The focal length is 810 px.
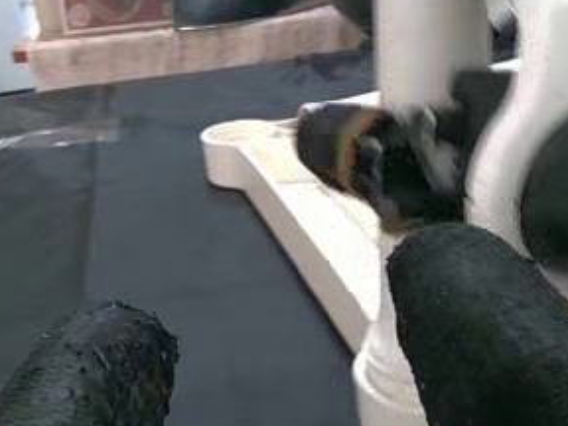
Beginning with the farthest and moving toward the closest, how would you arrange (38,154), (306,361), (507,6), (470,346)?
(38,154) > (306,361) > (507,6) > (470,346)

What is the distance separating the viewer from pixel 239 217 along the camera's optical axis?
50.0 cm

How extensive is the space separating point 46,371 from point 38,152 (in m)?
0.62

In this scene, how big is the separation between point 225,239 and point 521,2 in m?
0.30

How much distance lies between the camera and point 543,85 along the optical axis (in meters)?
0.18

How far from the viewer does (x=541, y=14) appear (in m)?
0.18

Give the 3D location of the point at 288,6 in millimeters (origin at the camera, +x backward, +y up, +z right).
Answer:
(-1217, 306, 6)

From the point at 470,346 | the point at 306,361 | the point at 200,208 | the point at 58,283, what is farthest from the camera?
the point at 200,208

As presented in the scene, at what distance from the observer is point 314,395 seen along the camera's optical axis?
326mm

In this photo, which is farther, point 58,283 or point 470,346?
point 58,283

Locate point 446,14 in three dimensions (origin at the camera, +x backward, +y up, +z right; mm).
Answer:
(-217, 52, 43)

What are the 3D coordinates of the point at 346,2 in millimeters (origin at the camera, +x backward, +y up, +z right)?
(-965, 246, 72)

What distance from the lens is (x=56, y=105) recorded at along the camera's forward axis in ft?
2.65

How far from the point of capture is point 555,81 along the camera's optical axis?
0.602 ft

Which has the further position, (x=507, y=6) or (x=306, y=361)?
(x=306, y=361)

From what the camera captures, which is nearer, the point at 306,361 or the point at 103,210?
the point at 306,361

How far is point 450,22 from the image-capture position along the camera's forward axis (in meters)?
0.22

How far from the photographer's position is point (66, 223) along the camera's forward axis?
1.707ft

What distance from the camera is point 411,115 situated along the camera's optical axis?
22.4cm

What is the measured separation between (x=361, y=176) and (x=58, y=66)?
3.224 ft

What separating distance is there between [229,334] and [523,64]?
8.84 inches

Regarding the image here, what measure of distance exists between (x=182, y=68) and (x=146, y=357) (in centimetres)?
110.4

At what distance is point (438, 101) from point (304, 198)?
22.7cm
